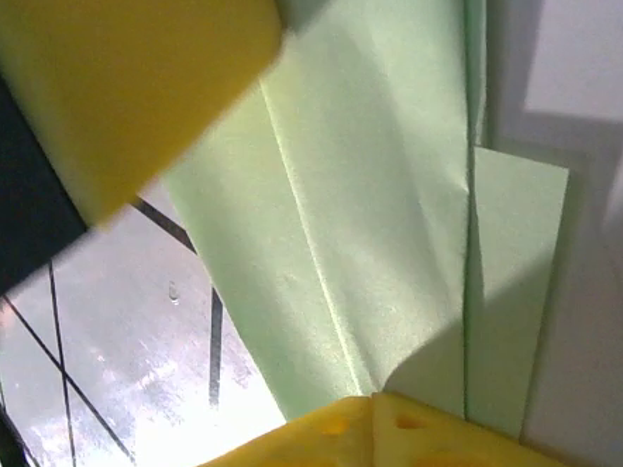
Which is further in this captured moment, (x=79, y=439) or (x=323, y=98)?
(x=79, y=439)

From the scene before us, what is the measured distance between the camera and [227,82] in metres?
0.077

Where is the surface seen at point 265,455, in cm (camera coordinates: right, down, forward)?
(-0.6, 2.8, 7.3)

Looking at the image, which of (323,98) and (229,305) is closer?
(323,98)

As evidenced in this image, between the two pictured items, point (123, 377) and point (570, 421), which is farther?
point (123, 377)

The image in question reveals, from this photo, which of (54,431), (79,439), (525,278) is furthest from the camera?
(54,431)

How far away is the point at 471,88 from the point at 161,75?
0.038m

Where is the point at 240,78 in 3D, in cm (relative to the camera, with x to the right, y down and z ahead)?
(-1.0, -2.2, 7.9)

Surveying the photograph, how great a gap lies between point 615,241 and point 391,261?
1.32 inches

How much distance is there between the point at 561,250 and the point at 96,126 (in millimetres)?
56

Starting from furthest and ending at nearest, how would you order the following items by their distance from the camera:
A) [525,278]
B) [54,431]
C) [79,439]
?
[54,431] → [79,439] → [525,278]

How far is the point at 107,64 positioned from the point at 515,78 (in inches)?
1.85

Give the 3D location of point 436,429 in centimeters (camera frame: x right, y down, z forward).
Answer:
(1.7, 2.7, 7.7)

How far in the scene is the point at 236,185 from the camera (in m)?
0.109

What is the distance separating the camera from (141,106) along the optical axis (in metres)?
0.070

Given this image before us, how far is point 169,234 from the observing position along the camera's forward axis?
13.4cm

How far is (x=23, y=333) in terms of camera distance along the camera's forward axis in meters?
0.262

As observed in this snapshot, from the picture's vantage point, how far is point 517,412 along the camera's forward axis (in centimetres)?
7.4

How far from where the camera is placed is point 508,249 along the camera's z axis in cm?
6.8

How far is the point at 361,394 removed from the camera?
0.318 feet

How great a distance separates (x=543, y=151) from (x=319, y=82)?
0.037 m

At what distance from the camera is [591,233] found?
2.36 inches
